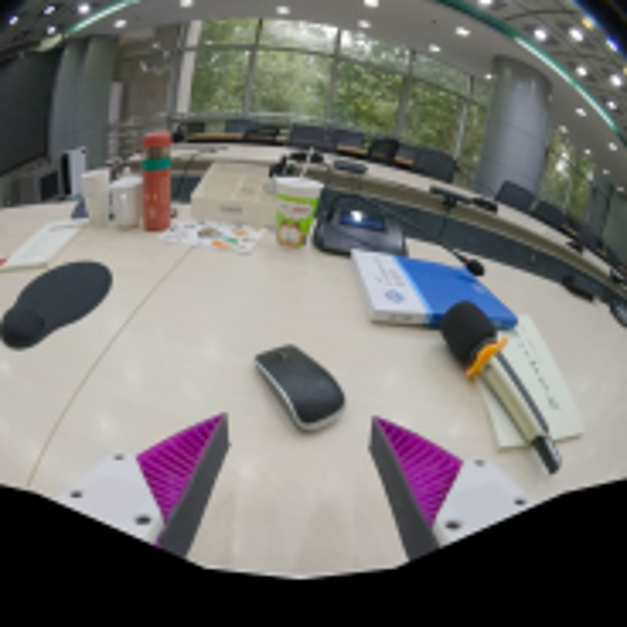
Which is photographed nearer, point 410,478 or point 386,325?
point 410,478

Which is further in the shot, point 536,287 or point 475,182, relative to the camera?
point 475,182

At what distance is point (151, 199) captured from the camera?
1.738 ft

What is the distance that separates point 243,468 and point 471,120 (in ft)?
20.219

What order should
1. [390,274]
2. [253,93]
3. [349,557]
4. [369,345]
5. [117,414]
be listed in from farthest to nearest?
1. [253,93]
2. [390,274]
3. [369,345]
4. [117,414]
5. [349,557]

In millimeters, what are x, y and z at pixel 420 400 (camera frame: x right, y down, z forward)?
(125, 101, 322)

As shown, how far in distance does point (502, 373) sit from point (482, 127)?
6.027m

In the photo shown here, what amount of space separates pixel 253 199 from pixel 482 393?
0.605 meters

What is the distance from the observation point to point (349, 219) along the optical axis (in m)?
0.634

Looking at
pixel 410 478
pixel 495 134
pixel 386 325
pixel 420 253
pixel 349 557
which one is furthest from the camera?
pixel 495 134

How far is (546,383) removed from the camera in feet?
1.149

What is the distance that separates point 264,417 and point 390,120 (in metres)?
5.477

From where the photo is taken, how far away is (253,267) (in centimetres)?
50.6

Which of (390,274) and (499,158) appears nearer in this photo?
(390,274)

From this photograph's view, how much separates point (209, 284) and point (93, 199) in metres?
0.428

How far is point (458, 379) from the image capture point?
356mm

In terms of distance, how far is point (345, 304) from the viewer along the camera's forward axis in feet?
1.500

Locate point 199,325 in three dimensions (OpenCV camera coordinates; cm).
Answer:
(-14.6, 1.5, 36.2)

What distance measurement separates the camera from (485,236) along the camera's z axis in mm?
1988

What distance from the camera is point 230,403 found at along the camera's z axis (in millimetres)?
279

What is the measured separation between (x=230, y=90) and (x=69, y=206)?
4.677 meters

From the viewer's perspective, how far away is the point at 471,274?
562 mm

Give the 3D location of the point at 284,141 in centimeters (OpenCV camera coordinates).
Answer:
(-27.4, -171.9, 262.2)
